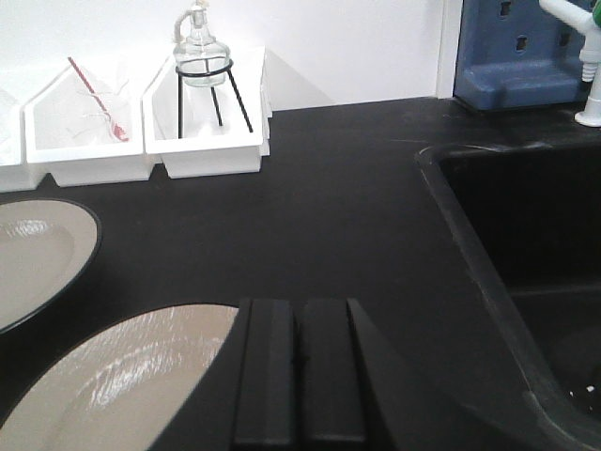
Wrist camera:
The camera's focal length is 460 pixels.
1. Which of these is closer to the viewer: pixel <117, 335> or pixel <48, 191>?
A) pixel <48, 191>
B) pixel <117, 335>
B)
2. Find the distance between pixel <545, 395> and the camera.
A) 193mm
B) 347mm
B)
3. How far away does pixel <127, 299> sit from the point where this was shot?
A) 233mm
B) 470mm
B)
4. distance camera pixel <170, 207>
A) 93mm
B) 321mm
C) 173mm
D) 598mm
D)
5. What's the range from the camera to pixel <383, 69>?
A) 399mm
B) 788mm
B)
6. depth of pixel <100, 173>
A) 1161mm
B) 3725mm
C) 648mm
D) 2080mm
C)
